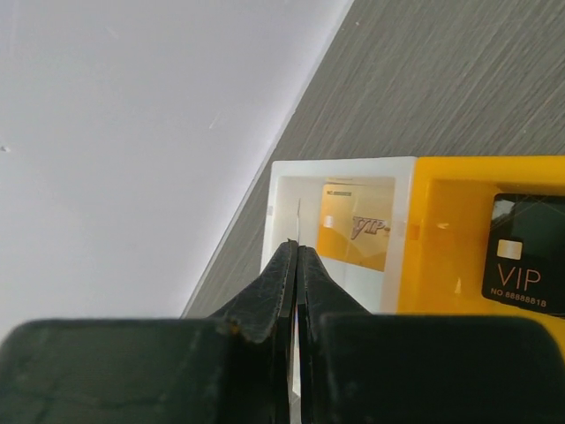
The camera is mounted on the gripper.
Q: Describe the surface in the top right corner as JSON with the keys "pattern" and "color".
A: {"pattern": "fine streaks like wood grain", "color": "grey"}
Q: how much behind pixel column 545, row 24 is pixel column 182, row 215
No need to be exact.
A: 27 cm
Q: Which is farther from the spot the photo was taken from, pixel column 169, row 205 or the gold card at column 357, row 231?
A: Pixel column 169, row 205
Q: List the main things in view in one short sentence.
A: There is a white tray with a gold card, a yellow tray with a black card, a pale flat surface at the left, and a black gripper.
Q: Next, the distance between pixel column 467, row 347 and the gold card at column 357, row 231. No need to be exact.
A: 23 cm
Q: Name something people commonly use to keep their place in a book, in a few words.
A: A bookmark.
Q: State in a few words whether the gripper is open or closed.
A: It is closed.
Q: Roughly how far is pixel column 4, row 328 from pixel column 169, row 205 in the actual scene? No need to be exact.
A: 27 cm
